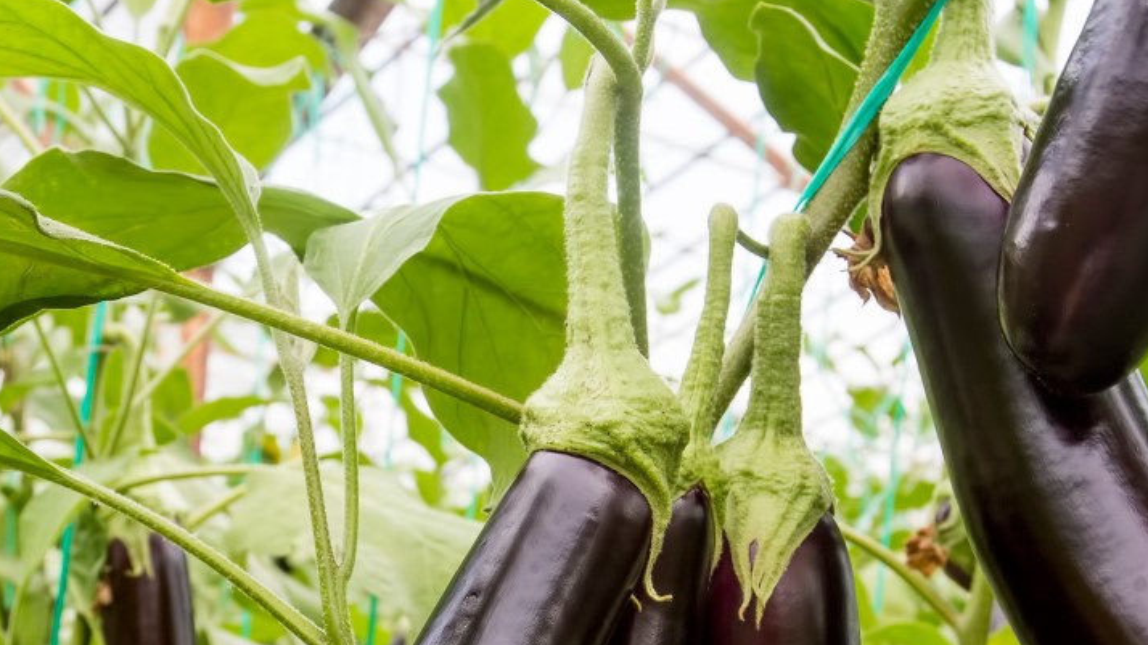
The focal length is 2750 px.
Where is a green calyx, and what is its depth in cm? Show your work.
Pixel: (603, 338)
Endpoints: (592, 63), (645, 589)
Size in the image = sqrt((645 - 592)^2 + (589 - 63)^2) = 529 px
Physical size ≈ 11.9 cm
Distance from the camera = focal length * physical size / size in the image = 2750 * 11.9 / 529 = 61.9 cm
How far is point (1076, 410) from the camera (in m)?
0.584
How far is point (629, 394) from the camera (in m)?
0.613
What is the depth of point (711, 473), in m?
0.633
